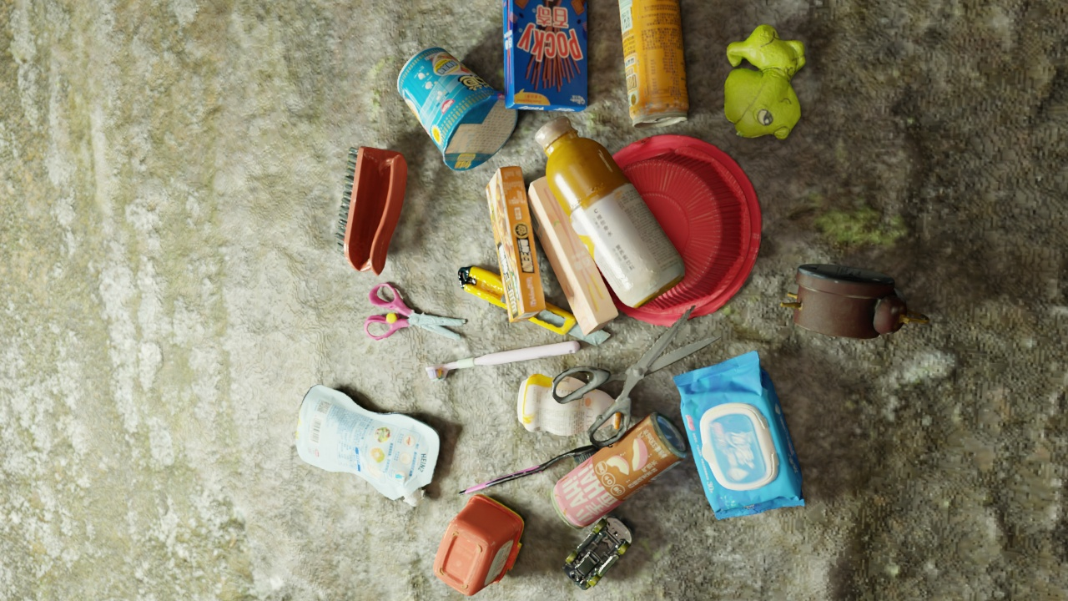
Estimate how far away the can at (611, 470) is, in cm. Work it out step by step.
Edges: (559, 513), (677, 428)
Physical span across the view: about 15.3 cm
Span in the image = sqrt((677 - 559)^2 + (513 - 428)^2) = 145 px
Focal length: about 770 px
Depth = focal length * physical span / span in the image = 770 * 15.3 / 145 = 81.2 cm
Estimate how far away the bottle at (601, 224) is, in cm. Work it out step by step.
Edges: (545, 123), (660, 296)
Physical span across the view: about 19.2 cm
Span in the image = sqrt((660 - 545)^2 + (296 - 123)^2) = 208 px
Depth = focal length * physical span / span in the image = 770 * 19.2 / 208 = 71.1 cm
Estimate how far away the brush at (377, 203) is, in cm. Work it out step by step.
Edges: (381, 149), (361, 271)
Physical span across the view: about 14.3 cm
Span in the image = sqrt((381 - 361)^2 + (271 - 149)^2) = 124 px
Depth = focal length * physical span / span in the image = 770 * 14.3 / 124 = 88.8 cm
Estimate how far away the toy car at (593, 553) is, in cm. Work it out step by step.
Edges: (624, 522), (573, 581)
Physical span across the view: about 8.5 cm
Span in the image = sqrt((624 - 573)^2 + (581 - 522)^2) = 78 px
Depth = focal length * physical span / span in the image = 770 * 8.5 / 78 = 83.9 cm
